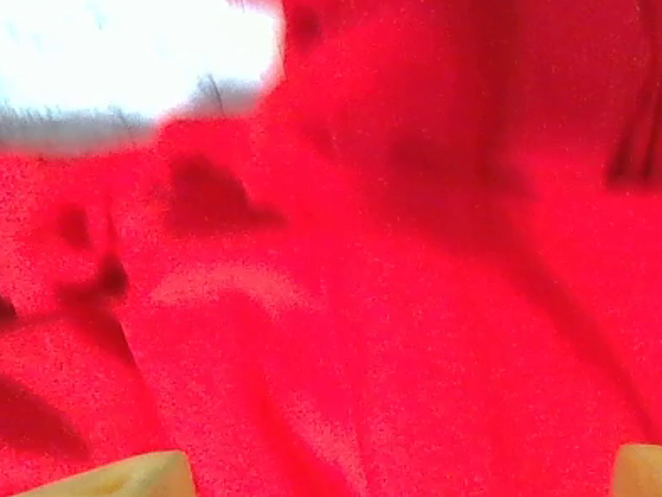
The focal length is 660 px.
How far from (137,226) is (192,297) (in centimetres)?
2.8

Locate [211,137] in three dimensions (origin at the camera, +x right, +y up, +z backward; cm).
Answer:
(-4.0, 3.7, -22.4)

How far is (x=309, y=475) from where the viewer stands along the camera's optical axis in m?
0.20

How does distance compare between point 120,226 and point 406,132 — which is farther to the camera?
point 120,226

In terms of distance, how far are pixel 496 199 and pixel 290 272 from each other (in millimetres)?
64

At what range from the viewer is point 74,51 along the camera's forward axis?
0.26 meters

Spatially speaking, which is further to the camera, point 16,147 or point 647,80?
point 16,147

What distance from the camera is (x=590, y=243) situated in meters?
0.19

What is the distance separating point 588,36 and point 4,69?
0.22 m

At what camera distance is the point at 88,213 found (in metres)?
0.23

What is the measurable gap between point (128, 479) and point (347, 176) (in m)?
0.12

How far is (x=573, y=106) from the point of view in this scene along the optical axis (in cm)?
19.2

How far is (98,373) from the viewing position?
0.703 feet

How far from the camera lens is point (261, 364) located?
0.20 meters

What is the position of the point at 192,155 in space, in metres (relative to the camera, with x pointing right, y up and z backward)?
(-0.046, 0.031, -0.224)

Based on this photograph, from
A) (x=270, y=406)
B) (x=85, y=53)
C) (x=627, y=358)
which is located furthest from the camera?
(x=85, y=53)

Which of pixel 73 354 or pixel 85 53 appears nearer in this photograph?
pixel 73 354

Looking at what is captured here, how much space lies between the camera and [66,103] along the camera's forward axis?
0.863 ft

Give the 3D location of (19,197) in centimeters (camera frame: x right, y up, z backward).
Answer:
(-10.3, 1.7, -22.8)

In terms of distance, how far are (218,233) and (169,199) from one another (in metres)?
0.02

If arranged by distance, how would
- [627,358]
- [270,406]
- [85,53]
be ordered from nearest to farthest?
[627,358], [270,406], [85,53]

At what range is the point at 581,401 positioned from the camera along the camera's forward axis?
0.599 ft
